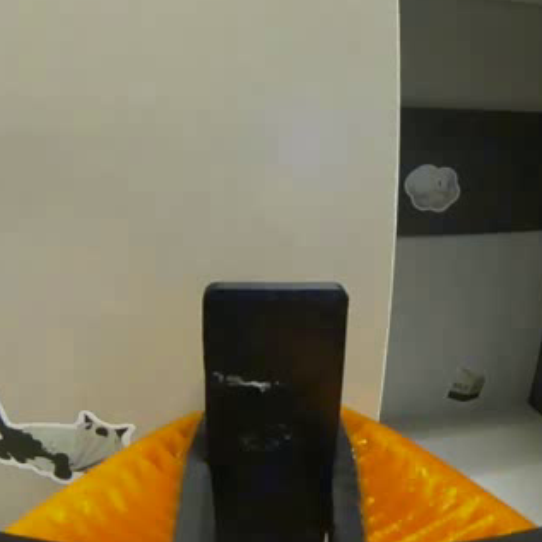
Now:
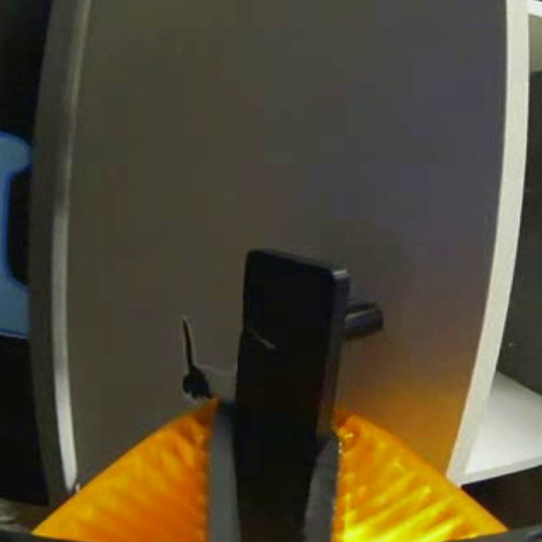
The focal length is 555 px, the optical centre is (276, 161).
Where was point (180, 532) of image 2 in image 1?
on the gripper
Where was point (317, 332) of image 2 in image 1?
on the gripper
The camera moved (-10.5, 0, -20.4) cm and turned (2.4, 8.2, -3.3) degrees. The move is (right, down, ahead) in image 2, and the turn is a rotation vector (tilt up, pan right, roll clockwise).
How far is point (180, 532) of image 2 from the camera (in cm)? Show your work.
Same point in image 1: it moves with the camera, so can't triangulate
Depth by eye ~ 7.0 cm
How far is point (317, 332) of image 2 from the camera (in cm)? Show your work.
Same point in image 1: it moves with the camera, so can't triangulate
Depth by eye ~ 11.0 cm
